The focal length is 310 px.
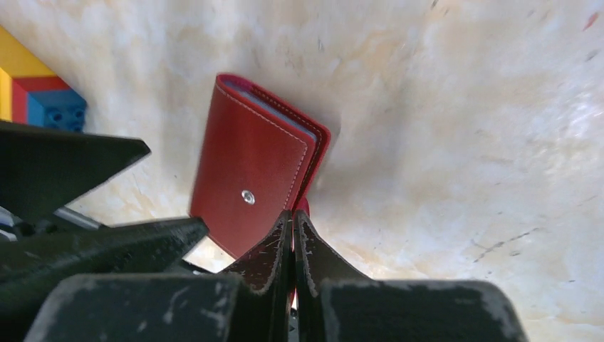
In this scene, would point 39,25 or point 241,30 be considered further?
point 39,25

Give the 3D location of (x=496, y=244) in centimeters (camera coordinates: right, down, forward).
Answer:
(9.5, 3.5, 14.9)

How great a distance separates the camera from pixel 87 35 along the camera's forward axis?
0.225 meters

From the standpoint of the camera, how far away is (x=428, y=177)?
0.503 ft

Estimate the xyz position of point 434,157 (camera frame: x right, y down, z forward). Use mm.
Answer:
(64, -7, 149)

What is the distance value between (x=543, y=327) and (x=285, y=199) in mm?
145

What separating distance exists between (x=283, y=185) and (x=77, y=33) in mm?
206

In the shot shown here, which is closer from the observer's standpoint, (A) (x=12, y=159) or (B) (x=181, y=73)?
(A) (x=12, y=159)

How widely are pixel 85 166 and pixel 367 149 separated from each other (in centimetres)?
16.3

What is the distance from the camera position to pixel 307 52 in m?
0.159

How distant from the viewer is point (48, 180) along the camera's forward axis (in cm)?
17.0

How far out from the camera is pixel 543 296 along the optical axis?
0.147 meters

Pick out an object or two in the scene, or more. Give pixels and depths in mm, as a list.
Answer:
- yellow-red-blue toy block (34, 96): 227 mm

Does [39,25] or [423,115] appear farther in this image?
[39,25]

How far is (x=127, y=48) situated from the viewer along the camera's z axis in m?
0.212

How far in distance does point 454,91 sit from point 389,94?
28 mm

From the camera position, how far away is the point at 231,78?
0.580 ft

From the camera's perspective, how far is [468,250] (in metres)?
0.156
